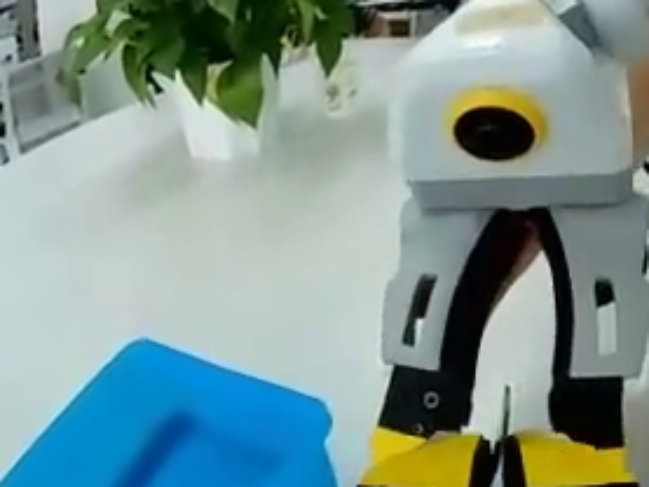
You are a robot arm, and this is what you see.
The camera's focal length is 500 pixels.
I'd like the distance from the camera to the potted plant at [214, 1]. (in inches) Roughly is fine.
17 inches
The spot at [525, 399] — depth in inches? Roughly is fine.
9 inches
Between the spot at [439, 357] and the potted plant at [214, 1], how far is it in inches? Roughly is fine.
17 inches
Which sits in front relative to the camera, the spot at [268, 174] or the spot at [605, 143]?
The spot at [605, 143]
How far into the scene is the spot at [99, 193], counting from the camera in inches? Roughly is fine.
24 inches
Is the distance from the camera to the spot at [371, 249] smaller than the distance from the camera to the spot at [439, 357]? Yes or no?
No
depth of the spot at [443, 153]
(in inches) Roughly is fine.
6 inches
